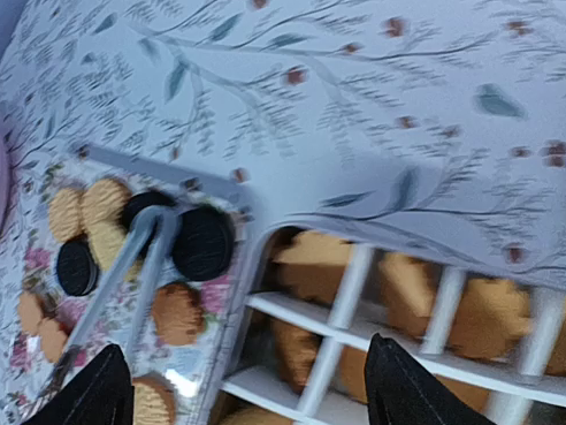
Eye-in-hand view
1. Would the tan dotted cookie at (64, 207) survive a crop that discards the left half of the image?
a: yes
b: no
b
2. Would pushing the tan dotted cookie at (64, 207) to the right, as seen from the camera, move it toward the black cookie at (205, 240)?
a: yes
b: no
a
3. In a left-right flipped copy of this image, is the brown cookie at (177, 313) to the left or right of the gripper?
a: left
b: right
b
4. Nudging the brown cookie at (177, 313) so it sits further from the image's vertical centre line means moving it which way, left or right?
a: left
b: right
a
